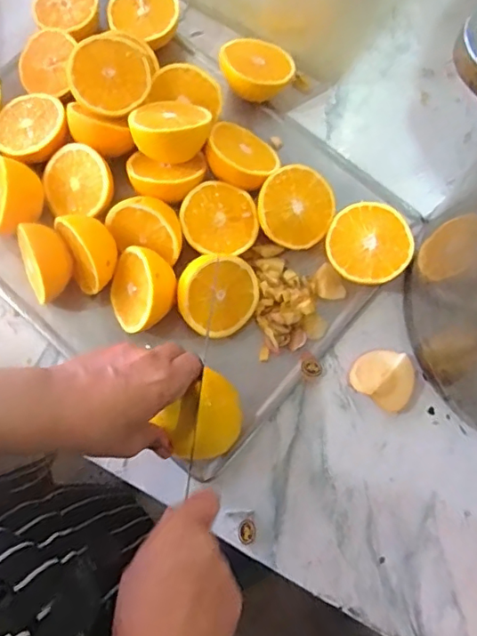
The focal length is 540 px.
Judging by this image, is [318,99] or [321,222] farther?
[318,99]

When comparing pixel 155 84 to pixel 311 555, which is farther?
pixel 155 84

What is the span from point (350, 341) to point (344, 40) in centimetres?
33.1

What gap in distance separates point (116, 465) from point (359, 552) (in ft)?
0.735

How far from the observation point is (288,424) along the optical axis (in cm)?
49.4

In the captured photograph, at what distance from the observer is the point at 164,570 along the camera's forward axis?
0.346m

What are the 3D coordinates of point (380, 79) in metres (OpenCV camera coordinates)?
(0.155, -0.261, 0.581)

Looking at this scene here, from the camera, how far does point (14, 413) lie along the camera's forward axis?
334mm

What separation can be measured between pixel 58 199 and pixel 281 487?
0.341 meters

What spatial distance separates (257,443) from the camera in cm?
48.8

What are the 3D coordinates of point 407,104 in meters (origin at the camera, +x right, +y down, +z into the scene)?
(0.184, -0.234, 0.584)

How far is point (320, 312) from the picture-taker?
511 mm

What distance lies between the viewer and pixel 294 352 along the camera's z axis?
500 mm

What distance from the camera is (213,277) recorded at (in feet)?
1.507

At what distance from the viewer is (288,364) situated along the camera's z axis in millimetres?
500

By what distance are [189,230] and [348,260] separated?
0.487ft

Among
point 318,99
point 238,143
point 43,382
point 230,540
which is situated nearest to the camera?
point 43,382

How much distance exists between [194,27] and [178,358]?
0.403 metres

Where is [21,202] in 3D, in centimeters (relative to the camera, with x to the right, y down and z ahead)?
(-20.9, -11.2, 50.6)

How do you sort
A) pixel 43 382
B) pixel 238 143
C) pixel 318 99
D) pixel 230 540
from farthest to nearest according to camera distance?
pixel 318 99 → pixel 238 143 → pixel 230 540 → pixel 43 382

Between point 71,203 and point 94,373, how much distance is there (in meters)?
0.219

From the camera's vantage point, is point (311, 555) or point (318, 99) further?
point (318, 99)

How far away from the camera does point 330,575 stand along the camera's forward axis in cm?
46.5
